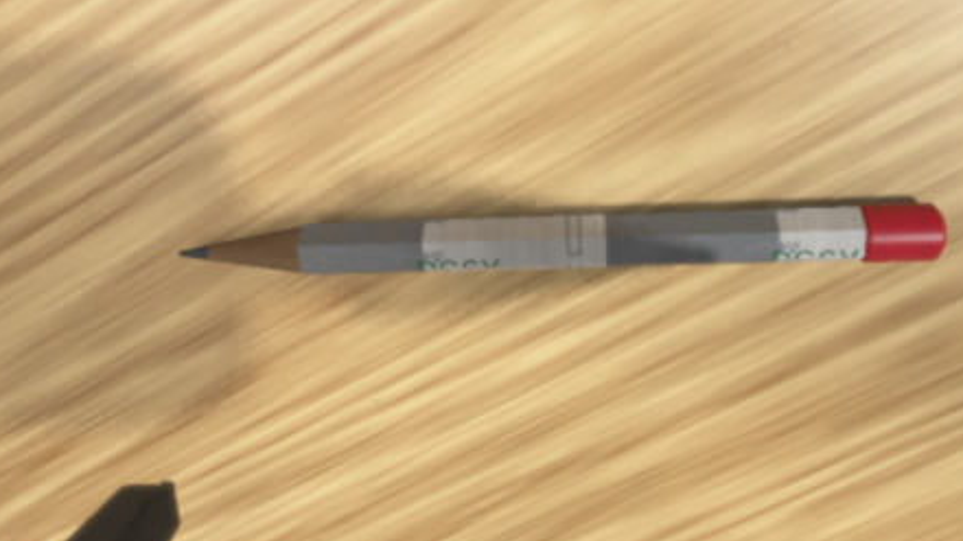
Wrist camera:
The off-center distance of the spot at (497,51) from the gripper centerline is 1.6cm to the left.
The camera is separated from the pencil seen at (596,242) by 15.4cm.
The left/right displacement of the spot at (416,344) relative to the tool tip is 3.1cm to the left.
The spot at (416,344) appears at a camera distance of 17.3cm.
In end-effector coordinates, the vertical delta from the gripper's pointing axis to the pencil seen at (596,242) is 0.5cm up.
Along the camera's viewing axis, the spot at (497,51) is 15.4cm out.
